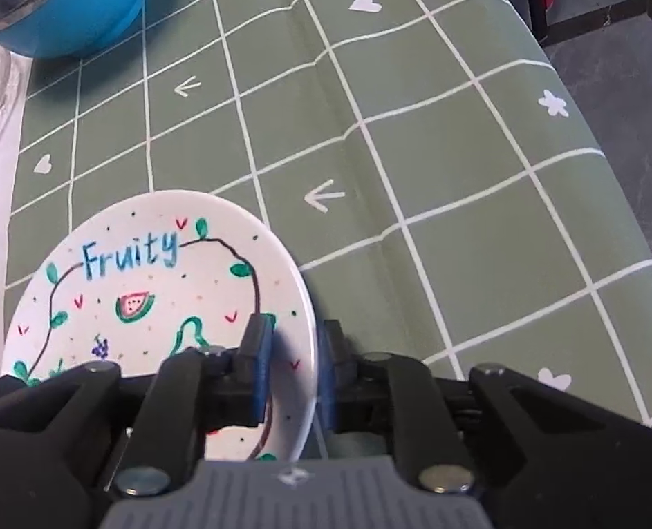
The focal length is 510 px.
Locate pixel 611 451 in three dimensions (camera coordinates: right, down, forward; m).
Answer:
(0.040, 0.027, 0.061)

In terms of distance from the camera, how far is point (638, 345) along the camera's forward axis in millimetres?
143

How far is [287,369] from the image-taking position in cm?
15.7

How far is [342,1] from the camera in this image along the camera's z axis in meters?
0.238

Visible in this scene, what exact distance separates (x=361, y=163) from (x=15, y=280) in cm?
18.7

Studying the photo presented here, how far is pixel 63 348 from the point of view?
0.615ft

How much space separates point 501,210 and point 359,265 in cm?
5.4

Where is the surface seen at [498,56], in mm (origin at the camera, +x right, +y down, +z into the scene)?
(74, -86, 198)

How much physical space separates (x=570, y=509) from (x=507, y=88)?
0.177 m

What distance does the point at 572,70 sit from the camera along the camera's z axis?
1013 mm

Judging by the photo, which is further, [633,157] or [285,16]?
[633,157]

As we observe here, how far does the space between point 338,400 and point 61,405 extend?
0.050 meters

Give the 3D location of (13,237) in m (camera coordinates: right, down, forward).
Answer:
(-0.173, -0.011, 0.250)

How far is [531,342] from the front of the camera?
0.509 ft

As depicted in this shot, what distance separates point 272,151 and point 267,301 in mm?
74

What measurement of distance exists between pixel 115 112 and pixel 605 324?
0.256 meters

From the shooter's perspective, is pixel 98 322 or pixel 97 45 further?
pixel 97 45

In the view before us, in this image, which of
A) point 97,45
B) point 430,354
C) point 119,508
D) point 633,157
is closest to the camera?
point 119,508

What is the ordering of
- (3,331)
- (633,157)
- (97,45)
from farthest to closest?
(633,157) > (97,45) > (3,331)

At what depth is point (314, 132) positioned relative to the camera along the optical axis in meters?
0.212

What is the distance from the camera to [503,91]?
191 mm

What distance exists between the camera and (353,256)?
0.610 ft

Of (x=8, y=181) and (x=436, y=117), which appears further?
(x=8, y=181)
